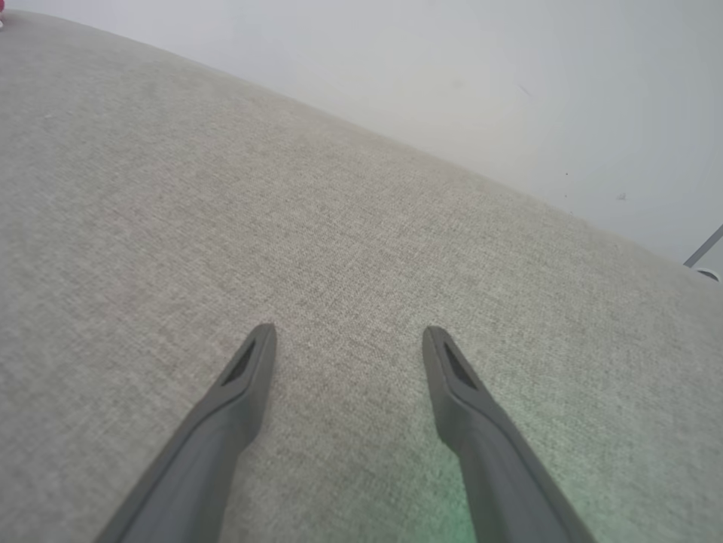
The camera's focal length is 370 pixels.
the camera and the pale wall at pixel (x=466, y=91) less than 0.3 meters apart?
no
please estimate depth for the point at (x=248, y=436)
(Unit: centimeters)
8.2 centimeters
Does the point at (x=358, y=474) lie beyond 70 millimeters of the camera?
yes
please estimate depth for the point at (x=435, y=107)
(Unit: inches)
18.5 inches
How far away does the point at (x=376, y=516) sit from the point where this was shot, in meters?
0.083 meters
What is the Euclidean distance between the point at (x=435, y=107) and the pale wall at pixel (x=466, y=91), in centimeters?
4.2 centimeters
